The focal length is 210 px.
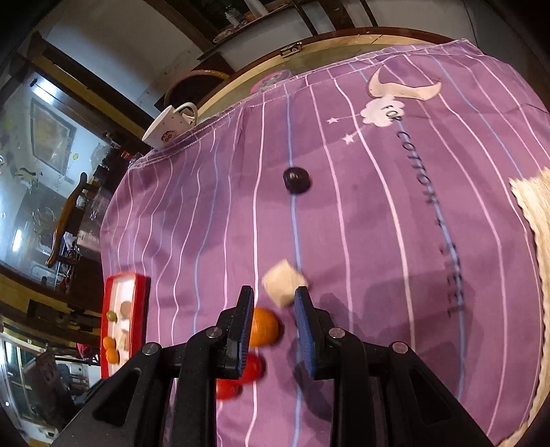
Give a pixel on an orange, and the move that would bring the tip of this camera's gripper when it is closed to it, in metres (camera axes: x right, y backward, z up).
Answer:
[263, 326], offset (-0.007, -0.023, -0.032)

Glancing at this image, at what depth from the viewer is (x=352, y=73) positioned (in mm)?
240

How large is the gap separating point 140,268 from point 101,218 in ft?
1.316

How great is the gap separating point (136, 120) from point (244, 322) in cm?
192.9

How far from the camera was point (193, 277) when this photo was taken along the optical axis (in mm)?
241

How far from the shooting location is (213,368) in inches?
2.47

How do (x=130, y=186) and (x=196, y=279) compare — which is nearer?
(x=196, y=279)

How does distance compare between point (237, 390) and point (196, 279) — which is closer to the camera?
point (237, 390)

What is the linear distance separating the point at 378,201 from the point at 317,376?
0.457ft

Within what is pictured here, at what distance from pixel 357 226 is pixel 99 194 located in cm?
72.0

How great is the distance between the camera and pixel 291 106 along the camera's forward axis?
277 millimetres

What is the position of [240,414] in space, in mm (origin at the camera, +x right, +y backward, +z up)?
(-31, -148, -170)

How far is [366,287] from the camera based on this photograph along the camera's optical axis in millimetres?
141

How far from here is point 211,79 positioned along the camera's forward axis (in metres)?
1.188

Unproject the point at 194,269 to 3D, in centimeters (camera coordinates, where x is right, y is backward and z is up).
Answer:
(-9.6, -24.6, -3.9)

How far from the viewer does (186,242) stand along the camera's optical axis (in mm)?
278

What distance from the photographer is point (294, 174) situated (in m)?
0.198

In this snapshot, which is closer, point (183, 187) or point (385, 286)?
point (385, 286)
